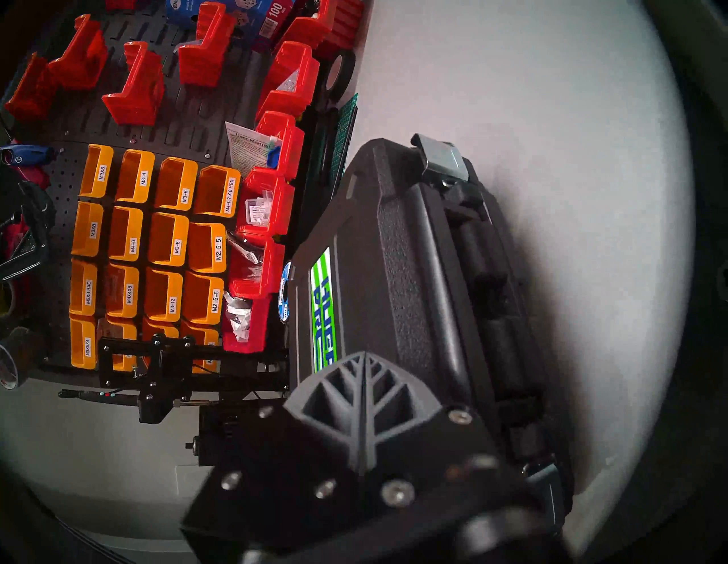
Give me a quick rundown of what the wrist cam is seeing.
A black hard case with silver latches and a green, white and blue label sits in the middle, next to a light grey wall or surface. To the left is a dark pegboard holding rows of labelled orange bins and a number of red bins. A dark gripper with a ribbed grey finger pokes in from the bottom.
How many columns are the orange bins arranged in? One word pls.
Four
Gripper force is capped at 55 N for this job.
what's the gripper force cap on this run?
The gripper force is capped at 55 N.
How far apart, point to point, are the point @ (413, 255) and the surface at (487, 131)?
About 179 mm apart.
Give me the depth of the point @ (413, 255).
I'd estimate 128 mm.
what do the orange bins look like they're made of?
They look like molded plastic.
